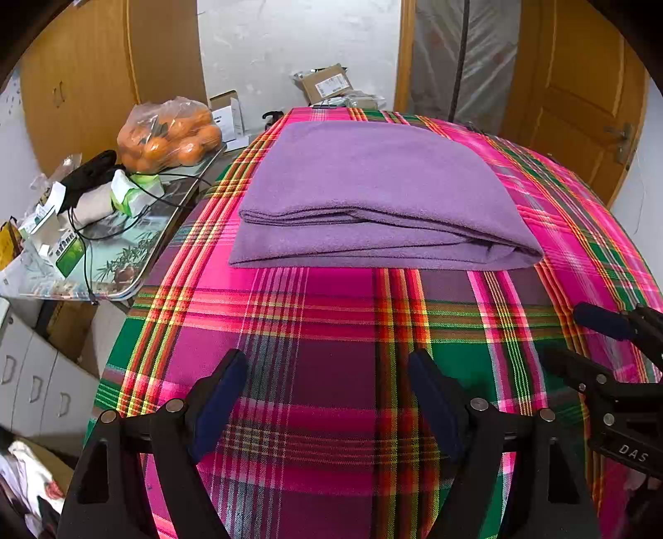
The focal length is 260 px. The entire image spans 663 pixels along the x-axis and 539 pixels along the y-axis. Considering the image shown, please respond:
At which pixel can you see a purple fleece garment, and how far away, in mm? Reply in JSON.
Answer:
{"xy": [373, 186], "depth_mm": 153}

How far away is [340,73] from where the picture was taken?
0.81 meters

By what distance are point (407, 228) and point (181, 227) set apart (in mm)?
179

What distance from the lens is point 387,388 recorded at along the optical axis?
113 millimetres

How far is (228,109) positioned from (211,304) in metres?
1.21

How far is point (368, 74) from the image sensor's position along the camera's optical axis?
2.915 feet

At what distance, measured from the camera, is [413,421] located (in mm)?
102

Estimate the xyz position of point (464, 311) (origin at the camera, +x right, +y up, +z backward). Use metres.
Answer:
(0.081, -0.016, -0.139)

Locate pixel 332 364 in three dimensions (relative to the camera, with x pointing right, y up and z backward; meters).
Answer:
(0.001, -0.039, -0.121)

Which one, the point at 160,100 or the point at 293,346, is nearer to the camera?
the point at 293,346

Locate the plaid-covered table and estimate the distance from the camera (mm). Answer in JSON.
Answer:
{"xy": [332, 315], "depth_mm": 138}

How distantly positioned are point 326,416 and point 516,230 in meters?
0.17

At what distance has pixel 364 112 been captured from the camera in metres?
0.41

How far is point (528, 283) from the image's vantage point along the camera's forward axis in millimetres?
152

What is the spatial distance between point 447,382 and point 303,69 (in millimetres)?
1324

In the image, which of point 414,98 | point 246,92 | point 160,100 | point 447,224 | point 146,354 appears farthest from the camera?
point 414,98

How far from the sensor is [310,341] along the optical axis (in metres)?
0.13

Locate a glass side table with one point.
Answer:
(124,248)

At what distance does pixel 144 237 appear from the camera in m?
0.37

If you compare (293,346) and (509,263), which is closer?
(293,346)

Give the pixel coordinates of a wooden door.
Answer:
(580, 104)
